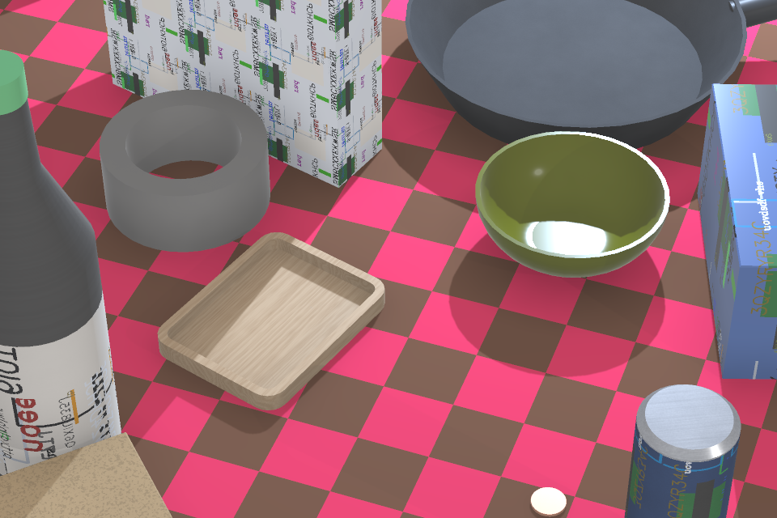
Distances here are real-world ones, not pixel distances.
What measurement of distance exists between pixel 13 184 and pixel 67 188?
36.8 cm

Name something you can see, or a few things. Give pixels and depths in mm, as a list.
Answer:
- bowl (571, 202): 1359 mm

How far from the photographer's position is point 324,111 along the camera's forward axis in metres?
1.339

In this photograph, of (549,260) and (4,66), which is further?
(549,260)

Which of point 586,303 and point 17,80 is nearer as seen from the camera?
point 17,80

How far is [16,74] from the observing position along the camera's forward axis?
97.7cm

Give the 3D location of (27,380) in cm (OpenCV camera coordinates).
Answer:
(-18.9, 6.4, 107.2)

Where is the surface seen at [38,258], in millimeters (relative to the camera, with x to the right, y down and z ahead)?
(-176, 0, 1027)

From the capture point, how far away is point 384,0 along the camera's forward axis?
1.536 m

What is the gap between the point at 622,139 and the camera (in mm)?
1380

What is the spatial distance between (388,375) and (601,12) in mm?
402

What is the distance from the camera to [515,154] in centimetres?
134.8

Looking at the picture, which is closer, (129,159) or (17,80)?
(17,80)

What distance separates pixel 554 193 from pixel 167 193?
258mm

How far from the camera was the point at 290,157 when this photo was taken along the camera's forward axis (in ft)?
4.554

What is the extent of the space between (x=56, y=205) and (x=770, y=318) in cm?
43.6

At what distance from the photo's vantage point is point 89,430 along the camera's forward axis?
1.114m

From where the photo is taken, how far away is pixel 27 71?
1.472 m
